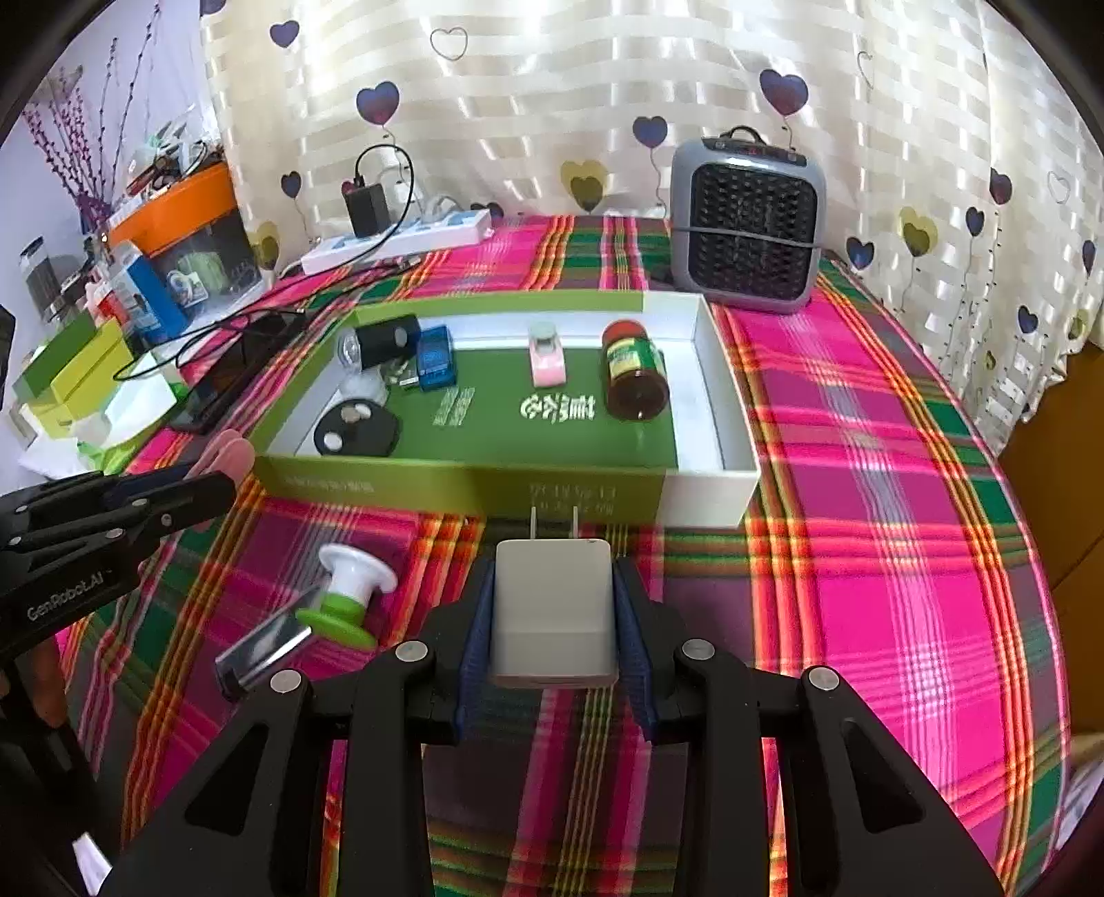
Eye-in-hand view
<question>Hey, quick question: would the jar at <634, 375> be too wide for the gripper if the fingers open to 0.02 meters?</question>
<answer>yes</answer>
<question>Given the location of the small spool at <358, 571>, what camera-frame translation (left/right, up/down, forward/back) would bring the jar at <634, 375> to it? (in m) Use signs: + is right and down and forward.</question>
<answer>(-0.110, 0.081, -0.051)</answer>
